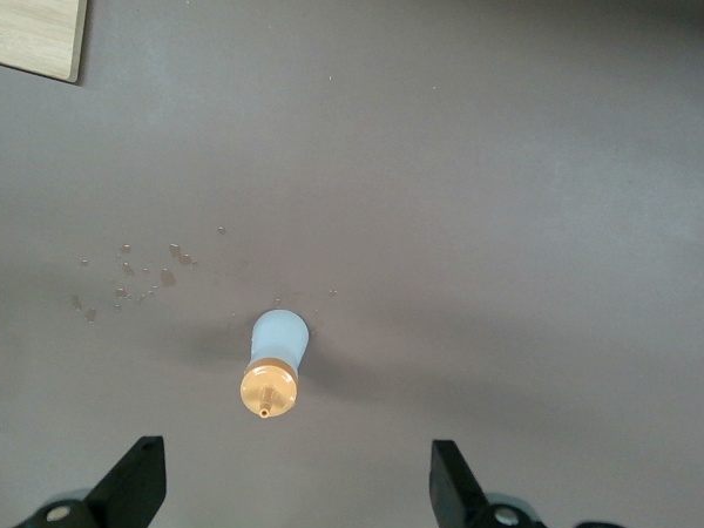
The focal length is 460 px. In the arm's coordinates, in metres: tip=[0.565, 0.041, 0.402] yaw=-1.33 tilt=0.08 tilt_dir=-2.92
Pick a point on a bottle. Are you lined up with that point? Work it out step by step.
Bottle: at (279, 331)
Spot straight below the gripper: (320, 268)
Error right in the picture ≈ -0.046 m
Error up in the picture ≈ -0.064 m
Picture right, in the arm's axes = (cos(yaw), sin(yaw)) = (cos(-1.33), sin(-1.33)) = (0.238, -0.971)
Picture up, in the arm's axes = (-sin(yaw), cos(yaw)) = (0.971, 0.238)
Move = error right × picture right + error up × picture up = -0.046 × (0.238, -0.971) + (-0.064) × (0.971, 0.238) = (-0.073, 0.029) m
Goal = tip + move = (0.565, 0.041) + (-0.073, 0.029) = (0.492, 0.070) m
Distance to move = √((-0.073)² + 0.029²) = 0.079 m
Lined up (within 0.02 m)? 0.079 ≥ 0.02, so no
